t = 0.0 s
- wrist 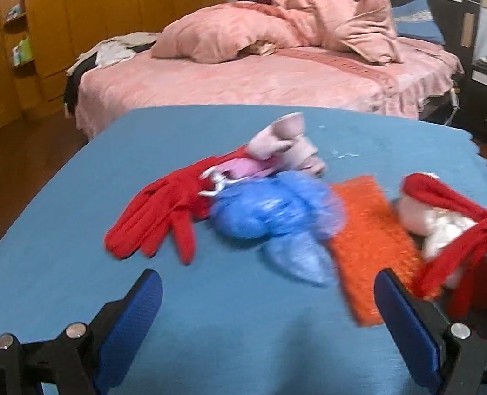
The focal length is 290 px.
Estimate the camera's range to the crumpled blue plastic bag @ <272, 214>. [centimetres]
The depth is 19.6 cm.
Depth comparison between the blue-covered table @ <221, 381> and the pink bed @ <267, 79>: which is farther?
The pink bed is the more distant one.
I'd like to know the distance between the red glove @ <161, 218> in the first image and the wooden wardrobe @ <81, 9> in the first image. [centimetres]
About 294.5 cm apart.
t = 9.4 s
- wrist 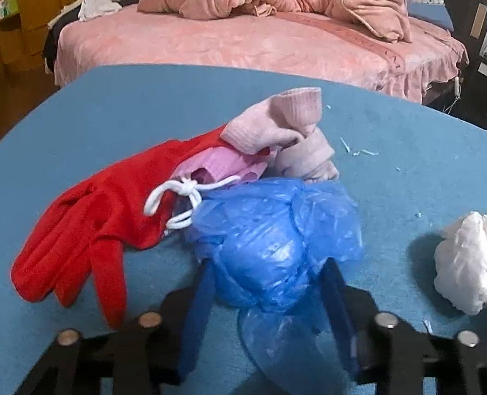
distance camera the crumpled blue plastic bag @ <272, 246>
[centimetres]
Around 11.5 cm.
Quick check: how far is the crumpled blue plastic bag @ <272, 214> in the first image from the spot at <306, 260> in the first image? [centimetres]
Best guess: 4.0 cm.
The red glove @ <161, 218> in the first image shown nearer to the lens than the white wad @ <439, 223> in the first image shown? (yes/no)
no
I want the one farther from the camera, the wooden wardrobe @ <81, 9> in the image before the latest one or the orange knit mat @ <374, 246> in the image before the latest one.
The farther one is the wooden wardrobe.
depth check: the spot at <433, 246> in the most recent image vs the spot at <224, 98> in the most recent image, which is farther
I'd go with the spot at <224, 98> in the most recent image.
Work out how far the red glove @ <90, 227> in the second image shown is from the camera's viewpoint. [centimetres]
Roughly 13.2 cm.
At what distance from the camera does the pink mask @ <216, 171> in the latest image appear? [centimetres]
About 13.9 cm.
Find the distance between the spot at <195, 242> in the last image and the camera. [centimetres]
About 12.5 cm.
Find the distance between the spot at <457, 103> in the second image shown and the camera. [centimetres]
Depth: 130.4 cm.
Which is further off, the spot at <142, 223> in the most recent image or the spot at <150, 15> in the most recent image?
the spot at <150, 15> in the most recent image
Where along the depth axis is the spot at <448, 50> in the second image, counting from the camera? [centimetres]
Approximately 102.4 cm.
